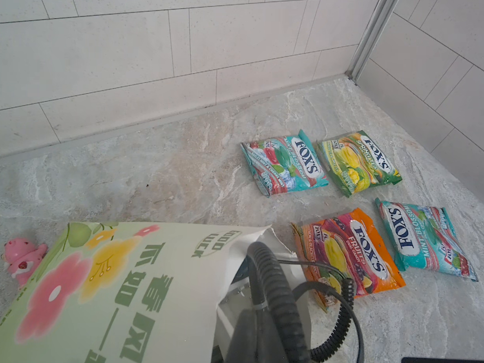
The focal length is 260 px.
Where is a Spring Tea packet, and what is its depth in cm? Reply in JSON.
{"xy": [361, 168], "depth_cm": 52.8}
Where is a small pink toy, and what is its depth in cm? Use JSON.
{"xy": [23, 255], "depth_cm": 34.5}
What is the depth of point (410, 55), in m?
0.685
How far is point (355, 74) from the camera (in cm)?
82.6
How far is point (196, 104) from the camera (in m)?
0.625
